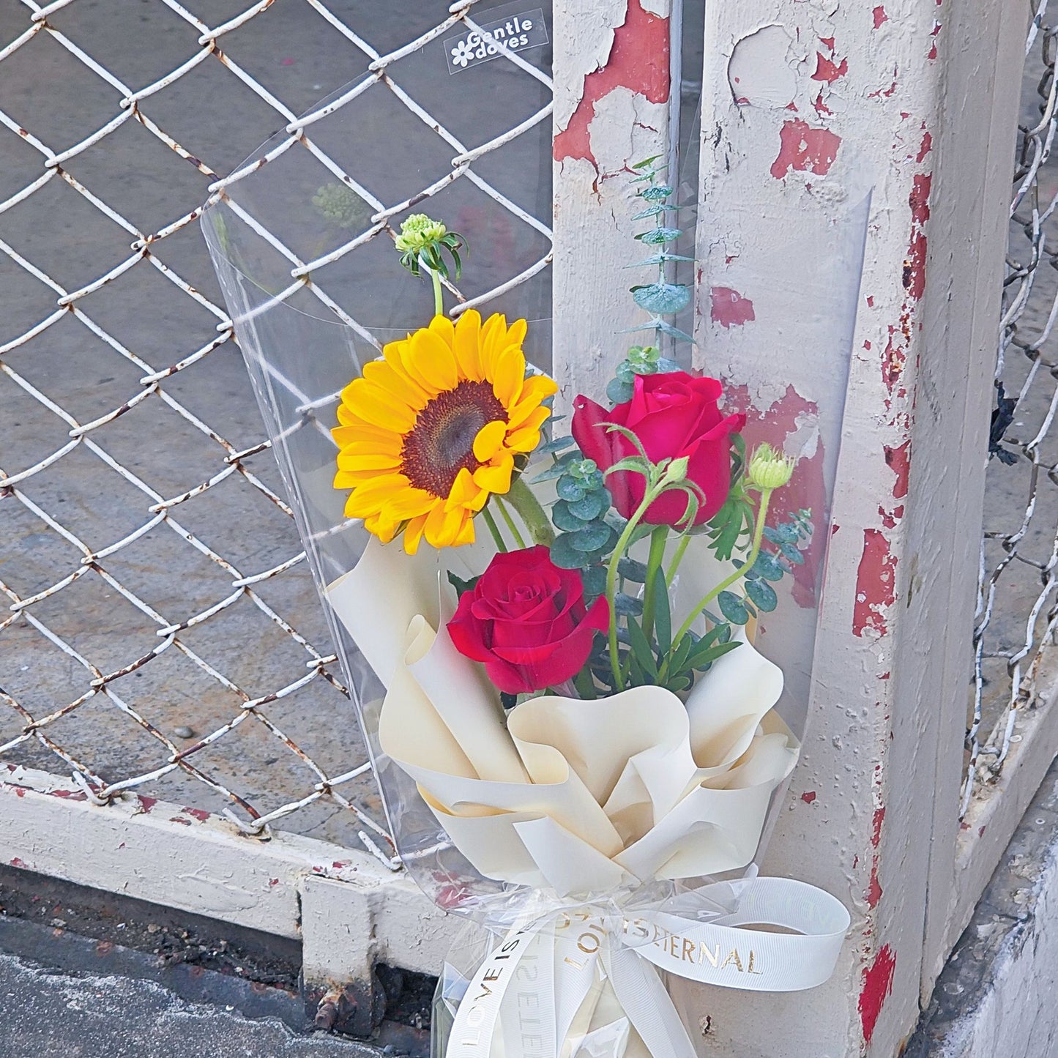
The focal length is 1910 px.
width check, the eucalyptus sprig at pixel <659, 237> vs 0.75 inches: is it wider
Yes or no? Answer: Yes.
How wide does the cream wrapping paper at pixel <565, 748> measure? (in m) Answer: 0.246 meters.
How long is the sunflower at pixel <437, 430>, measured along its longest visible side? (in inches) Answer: 4.8 inches.
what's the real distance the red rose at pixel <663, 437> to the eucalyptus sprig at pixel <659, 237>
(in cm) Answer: 10.5 centimeters.
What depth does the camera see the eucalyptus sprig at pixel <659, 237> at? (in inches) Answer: 36.5 inches.
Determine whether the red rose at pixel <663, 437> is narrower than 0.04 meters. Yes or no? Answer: No.
